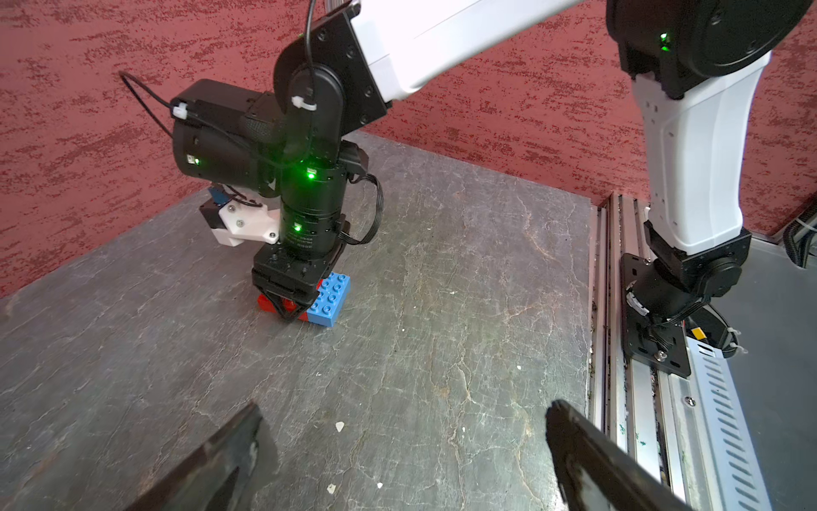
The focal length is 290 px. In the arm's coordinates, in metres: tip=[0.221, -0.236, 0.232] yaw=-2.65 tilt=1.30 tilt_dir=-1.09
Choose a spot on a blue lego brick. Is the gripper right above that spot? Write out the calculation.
Blue lego brick: pixel (321, 314)
Spot straight below the gripper: below the picture
Gap right in the picture ≈ -0.094 m
Gap up in the picture ≈ 0.178 m
Picture right, in the arm's axes = (cos(yaw), sin(yaw)) = (cos(-2.65), sin(-2.65)) = (-0.882, -0.472)
Picture up, in the arm's axes = (-sin(yaw), cos(yaw)) = (0.472, -0.882)
Move = gap right * picture right + gap up * picture up = -0.094 * (-0.882, -0.472) + 0.178 * (0.472, -0.882) = (0.167, -0.113) m
New position = tip + move = (0.221, -0.236) + (0.167, -0.113) = (0.388, -0.349) m
Length of the move = sqrt(0.167^2 + (-0.113)^2) = 0.202 m
Lined up (within 0.02 m)? 0.202 >= 0.02, so no
